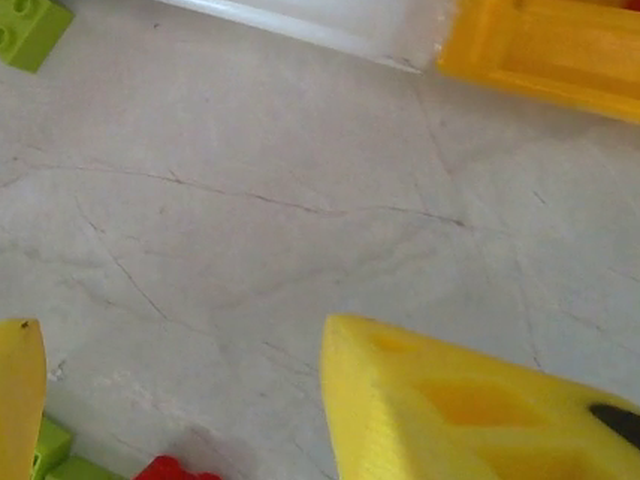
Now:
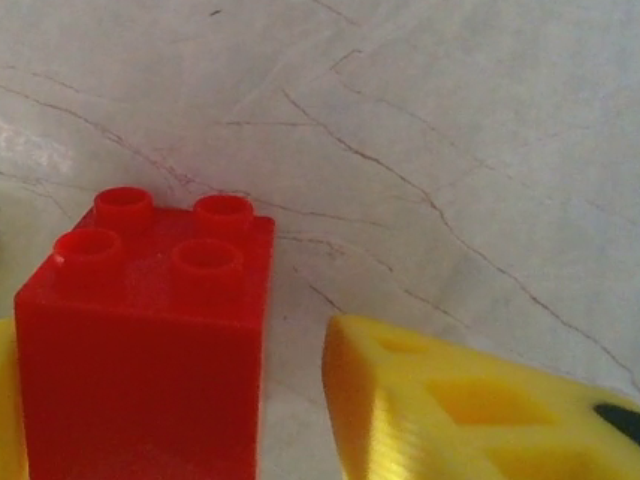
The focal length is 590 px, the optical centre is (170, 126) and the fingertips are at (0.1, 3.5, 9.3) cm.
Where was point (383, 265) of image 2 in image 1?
out of view
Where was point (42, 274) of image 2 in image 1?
out of view
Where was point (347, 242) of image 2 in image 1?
out of view
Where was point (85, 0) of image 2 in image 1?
[205, 379]
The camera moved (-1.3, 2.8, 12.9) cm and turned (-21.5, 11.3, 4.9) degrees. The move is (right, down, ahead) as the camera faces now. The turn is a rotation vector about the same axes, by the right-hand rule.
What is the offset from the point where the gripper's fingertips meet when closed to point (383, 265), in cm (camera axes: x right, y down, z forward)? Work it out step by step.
Same point in image 1: out of view, so can't triangulate
Depth by eye ≈ 9.5 cm
Right of the camera = (x − centre x) × depth ÷ focal length = (383 − 170) × 9.5 ÷ 590 = 3.4 cm
Down from the camera = (y − centre y) × depth ÷ focal length = (265 − 126) × 9.5 ÷ 590 = 2.2 cm
Offset = (right, down, depth) − fingertips = (3.4, 2.2, 9.5) − (0.1, 3.5, 9.3) = (3.3, -1.3, 0.2) cm
Is that point where the fingertips would close? maybe
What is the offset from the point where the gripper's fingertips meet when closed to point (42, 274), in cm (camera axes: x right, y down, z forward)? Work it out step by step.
Same point in image 1: out of view, so can't triangulate
Depth by eye ≈ 7.7 cm
Right of the camera = (x − centre x) × depth ÷ focal length = (42 − 170) × 7.7 ÷ 590 = -1.7 cm
Down from the camera = (y − centre y) × depth ÷ focal length = (274 − 126) × 7.7 ÷ 590 = 1.9 cm
Offset = (right, down, depth) − fingertips = (-1.7, 1.9, 7.7) − (0.1, 3.5, 9.3) = (-1.8, -1.6, -1.6) cm
Is that point where the fingertips would close? no
